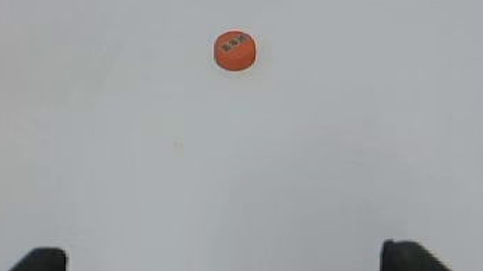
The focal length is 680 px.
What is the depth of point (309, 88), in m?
0.45
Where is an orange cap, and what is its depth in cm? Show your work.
Location: (233, 48)
Endpoints: (214, 50), (256, 50)
Span in the image = 256 − 214 = 42 px
Physical span ≈ 2.8 cm
Depth = focal length × physical span / span in the image = 680 × 2.8 / 42 = 45.3 cm
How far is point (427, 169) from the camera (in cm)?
41.7
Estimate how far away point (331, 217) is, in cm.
39.8
